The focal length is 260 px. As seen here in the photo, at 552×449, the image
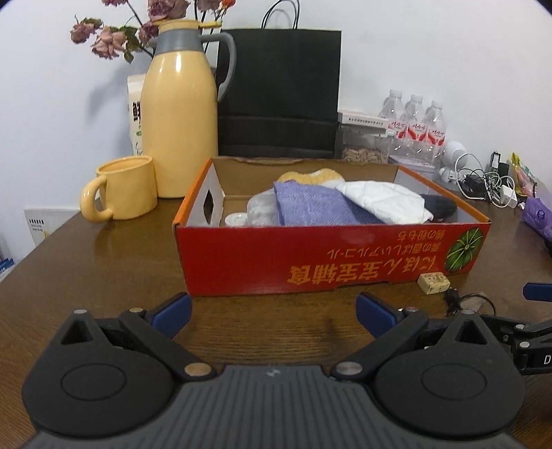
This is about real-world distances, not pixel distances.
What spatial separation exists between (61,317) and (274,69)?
0.52 meters

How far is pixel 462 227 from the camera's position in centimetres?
20.6

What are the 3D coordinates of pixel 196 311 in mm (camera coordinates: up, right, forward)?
(-66, -63, 197)

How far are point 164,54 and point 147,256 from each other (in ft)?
1.04

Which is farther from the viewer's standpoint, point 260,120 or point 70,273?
point 260,120

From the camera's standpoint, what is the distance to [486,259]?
274mm

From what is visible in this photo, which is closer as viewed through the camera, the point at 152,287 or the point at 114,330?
the point at 114,330

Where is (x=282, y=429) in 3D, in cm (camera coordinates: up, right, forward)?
(-3.9, 0.2, 4.0)

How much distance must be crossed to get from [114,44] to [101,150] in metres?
0.40

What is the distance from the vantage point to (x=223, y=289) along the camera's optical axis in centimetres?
20.8

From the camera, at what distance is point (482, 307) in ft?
0.63

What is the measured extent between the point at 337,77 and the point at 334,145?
151mm

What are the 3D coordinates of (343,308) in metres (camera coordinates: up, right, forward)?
(-0.065, 0.058, 0.206)

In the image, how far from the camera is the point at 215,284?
0.668 feet

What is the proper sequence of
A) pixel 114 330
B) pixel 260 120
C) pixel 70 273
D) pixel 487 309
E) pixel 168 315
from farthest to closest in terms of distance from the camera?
pixel 260 120 > pixel 70 273 > pixel 487 309 > pixel 168 315 > pixel 114 330

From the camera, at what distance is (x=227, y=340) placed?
6.85 inches

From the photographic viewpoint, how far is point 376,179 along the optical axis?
0.41 meters

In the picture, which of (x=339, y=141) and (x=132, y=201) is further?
(x=339, y=141)

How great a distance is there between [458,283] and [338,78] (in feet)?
1.36

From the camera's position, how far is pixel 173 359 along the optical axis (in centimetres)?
6.3

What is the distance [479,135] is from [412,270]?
0.66 metres

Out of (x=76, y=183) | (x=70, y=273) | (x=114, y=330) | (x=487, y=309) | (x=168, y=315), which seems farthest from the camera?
(x=76, y=183)

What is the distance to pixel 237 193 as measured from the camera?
399mm
